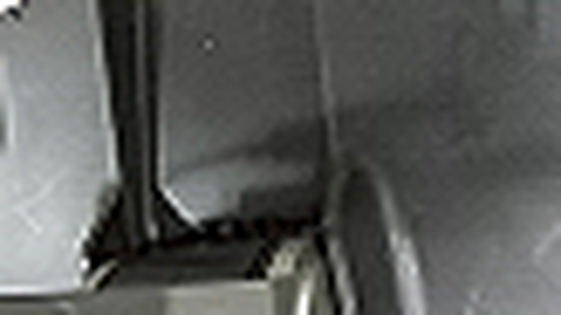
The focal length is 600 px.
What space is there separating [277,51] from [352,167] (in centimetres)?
12.2

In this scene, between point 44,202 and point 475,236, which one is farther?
point 44,202

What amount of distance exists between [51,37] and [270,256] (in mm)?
303

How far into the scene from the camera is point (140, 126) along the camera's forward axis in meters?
0.524

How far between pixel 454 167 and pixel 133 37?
0.308 m

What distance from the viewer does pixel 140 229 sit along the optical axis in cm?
50.3

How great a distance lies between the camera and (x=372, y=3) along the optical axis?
404 mm

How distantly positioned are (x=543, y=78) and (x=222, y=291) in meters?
0.232

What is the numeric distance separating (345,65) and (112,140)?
21.3 centimetres

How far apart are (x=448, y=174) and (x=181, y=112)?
0.781 ft

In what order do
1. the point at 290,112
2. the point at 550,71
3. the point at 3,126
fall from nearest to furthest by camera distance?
the point at 550,71, the point at 290,112, the point at 3,126

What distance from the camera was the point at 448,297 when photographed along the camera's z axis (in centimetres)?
38.3

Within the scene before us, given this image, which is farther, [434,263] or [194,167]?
[194,167]

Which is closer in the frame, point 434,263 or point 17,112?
point 434,263

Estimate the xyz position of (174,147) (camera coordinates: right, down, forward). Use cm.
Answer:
(-8.9, -0.9, 51.3)

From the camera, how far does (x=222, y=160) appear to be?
1.607 feet

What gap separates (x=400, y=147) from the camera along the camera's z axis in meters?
0.396

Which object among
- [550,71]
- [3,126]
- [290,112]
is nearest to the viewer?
[550,71]

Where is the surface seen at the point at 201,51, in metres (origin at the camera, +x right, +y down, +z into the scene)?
(-0.066, -0.090, 0.509)

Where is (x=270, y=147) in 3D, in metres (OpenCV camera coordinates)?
(-0.007, -0.008, 0.470)

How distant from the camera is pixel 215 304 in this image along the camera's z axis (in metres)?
0.357

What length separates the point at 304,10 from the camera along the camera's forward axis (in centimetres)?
46.4

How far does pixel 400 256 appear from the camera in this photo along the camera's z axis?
39.7 cm
